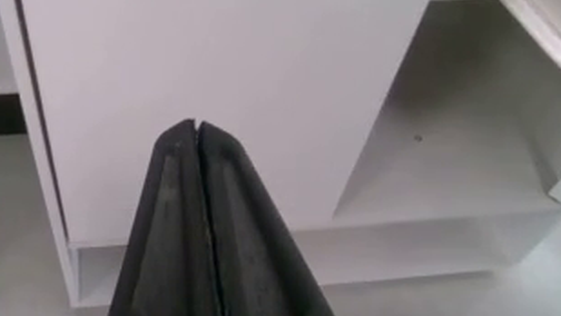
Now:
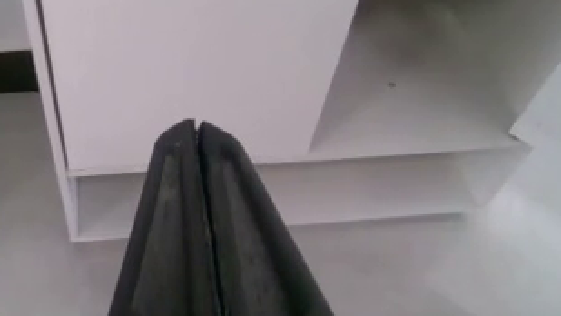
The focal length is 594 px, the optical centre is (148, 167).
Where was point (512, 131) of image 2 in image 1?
[552, 193]
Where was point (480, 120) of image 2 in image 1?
[516, 180]
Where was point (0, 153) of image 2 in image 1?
out of view
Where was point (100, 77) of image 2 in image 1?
[105, 152]
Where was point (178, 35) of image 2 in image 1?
[194, 109]
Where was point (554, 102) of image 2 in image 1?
out of view
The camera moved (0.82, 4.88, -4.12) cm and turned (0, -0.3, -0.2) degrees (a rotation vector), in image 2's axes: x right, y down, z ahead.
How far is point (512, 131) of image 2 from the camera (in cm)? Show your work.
Same point in image 1: (552, 193)
Lens distortion: small
Without the rotation = (552, 193) rotated by (0, 0.3, 0.2) degrees = (556, 195)
Shift in y = 195 - 131 = 64 px
Pixels from centre = 195 - 167 = 28 px
Depth = (focal length * move down - pixels from centre * move ahead) / shift = (594 * 4.88 - 28 * (-4.12)) / 64 = (2898.72 - (-115.36)) / 64 = 3014.08 / 64 = 47.1 cm
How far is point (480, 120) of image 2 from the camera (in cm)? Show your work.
Same point in image 1: (516, 180)
Lens distortion: small
Without the rotation = (516, 180) rotated by (0, 0.3, 0.2) degrees = (520, 181)
Shift in y = 181 - 120 = 61 px
Pixels from centre = 181 - 167 = 14 px
Depth = (focal length * move down - pixels from centre * move ahead) / shift = (594 * 4.88 - 14 * (-4.12)) / 61 = (2898.72 - (-57.68)) / 61 = 2956.4 / 61 = 48.5 cm
